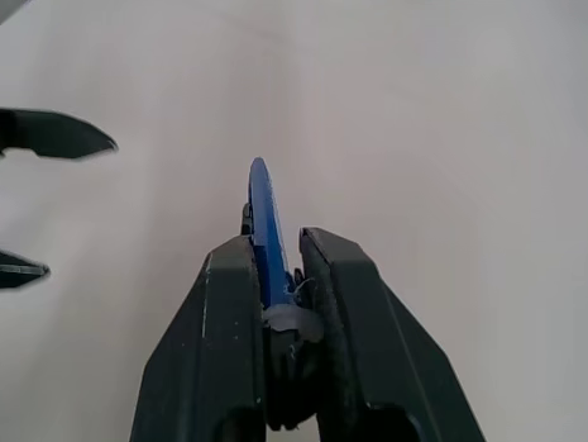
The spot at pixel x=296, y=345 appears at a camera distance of 6.9 cm.
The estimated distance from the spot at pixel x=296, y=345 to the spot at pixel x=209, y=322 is 1.3 cm.
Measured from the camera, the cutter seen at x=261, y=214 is 10.0 cm away.
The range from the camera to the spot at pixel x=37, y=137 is 25.0 cm.
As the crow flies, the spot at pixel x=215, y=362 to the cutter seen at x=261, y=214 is 4.4 cm.
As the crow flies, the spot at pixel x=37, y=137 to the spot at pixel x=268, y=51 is 19.5 cm.
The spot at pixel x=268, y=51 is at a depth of 38.1 cm.
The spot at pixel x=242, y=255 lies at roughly 8.0 cm from the camera.
